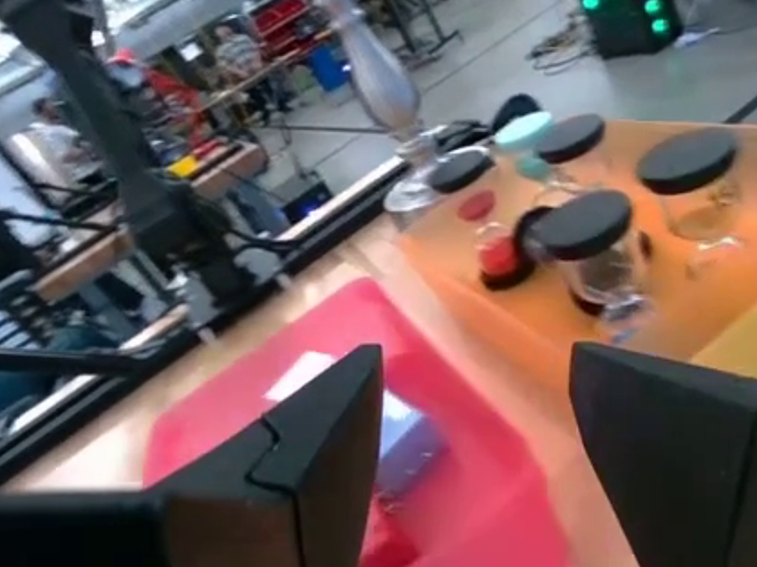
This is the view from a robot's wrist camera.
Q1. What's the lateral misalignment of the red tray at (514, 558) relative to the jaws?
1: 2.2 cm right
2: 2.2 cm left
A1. 1

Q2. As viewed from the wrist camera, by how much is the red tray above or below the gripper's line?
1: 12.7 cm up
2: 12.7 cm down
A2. 2

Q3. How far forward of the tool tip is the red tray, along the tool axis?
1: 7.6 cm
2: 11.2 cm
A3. 1

